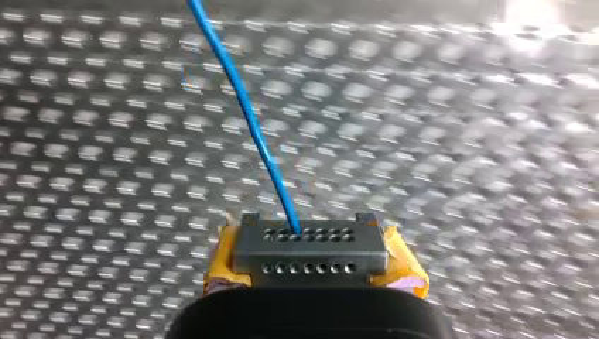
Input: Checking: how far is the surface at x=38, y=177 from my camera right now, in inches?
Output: 9.6 in
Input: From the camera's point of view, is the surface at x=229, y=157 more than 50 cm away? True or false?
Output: False
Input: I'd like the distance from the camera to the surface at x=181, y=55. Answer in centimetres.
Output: 20.7 cm
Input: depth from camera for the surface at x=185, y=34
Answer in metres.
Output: 0.203 m
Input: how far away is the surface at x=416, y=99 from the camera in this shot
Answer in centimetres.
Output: 20.5 cm
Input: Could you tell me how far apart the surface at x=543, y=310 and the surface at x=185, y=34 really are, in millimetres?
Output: 248 mm
